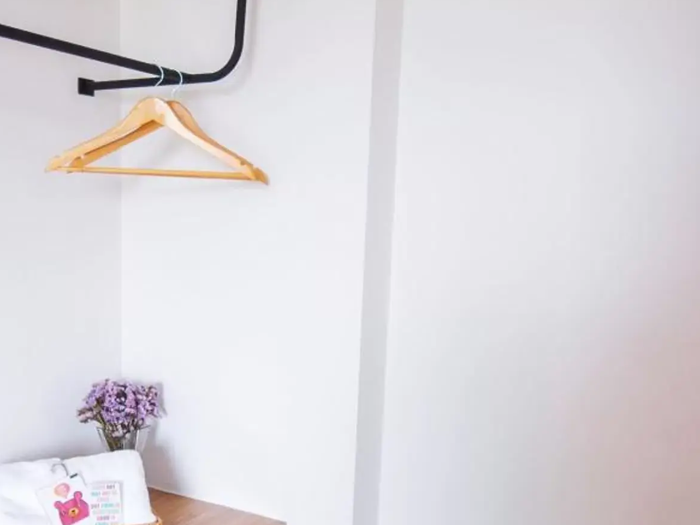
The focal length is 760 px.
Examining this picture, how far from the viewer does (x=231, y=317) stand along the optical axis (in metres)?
1.93

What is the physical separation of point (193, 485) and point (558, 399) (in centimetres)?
96

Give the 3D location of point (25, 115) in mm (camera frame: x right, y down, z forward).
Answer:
(-776, -345, 1762)

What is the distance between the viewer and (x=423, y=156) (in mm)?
1853

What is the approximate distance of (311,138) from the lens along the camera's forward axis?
1819mm

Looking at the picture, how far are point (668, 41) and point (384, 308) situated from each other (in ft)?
2.57

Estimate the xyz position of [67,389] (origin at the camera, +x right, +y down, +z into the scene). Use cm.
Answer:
(-75, 34, 191)

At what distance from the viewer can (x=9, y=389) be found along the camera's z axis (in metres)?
1.74

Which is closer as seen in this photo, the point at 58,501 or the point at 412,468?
the point at 58,501

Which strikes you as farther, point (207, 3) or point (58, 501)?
point (207, 3)

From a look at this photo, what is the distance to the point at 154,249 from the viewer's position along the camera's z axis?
205cm

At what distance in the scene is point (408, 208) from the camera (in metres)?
1.87

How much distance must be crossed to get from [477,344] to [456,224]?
0.28 metres

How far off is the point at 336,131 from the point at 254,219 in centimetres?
30

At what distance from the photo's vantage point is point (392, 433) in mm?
1886

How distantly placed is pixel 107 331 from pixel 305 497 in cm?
72

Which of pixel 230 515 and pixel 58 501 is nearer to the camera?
pixel 58 501

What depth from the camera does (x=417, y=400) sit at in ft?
6.11

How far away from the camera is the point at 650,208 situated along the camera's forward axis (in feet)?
5.42

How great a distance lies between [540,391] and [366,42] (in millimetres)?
854

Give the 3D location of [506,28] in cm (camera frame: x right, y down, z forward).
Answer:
(31, -49, 177)
